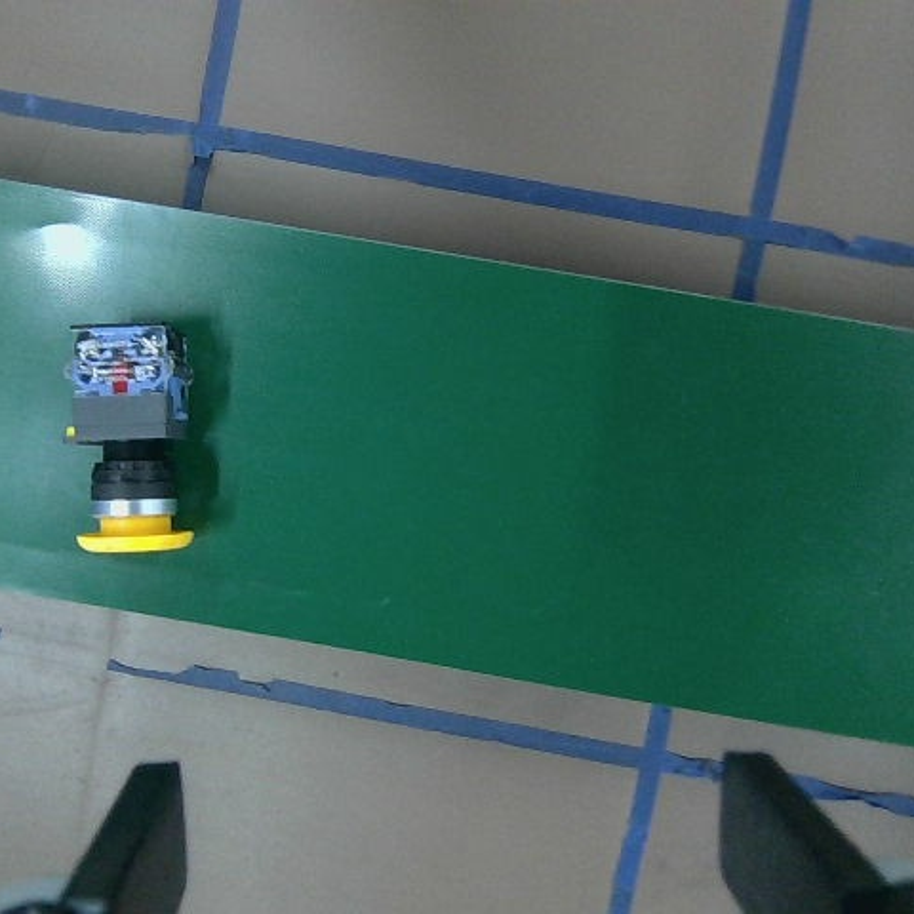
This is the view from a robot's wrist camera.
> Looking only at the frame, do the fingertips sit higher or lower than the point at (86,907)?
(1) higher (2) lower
(1)
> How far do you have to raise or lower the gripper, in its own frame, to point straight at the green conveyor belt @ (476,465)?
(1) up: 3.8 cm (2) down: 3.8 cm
(1)
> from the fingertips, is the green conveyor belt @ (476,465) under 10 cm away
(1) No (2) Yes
(1)
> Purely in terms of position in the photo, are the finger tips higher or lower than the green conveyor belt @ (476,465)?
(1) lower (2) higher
(1)
